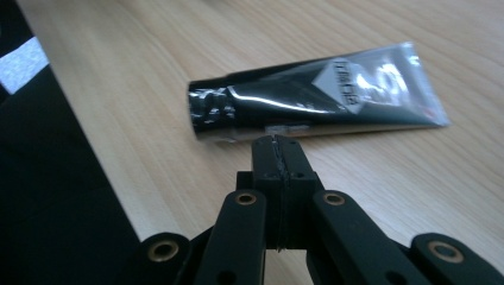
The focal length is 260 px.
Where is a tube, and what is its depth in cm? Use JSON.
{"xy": [363, 92], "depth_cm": 14.7}
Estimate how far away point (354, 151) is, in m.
0.15
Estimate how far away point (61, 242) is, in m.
0.17
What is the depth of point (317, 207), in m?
0.07
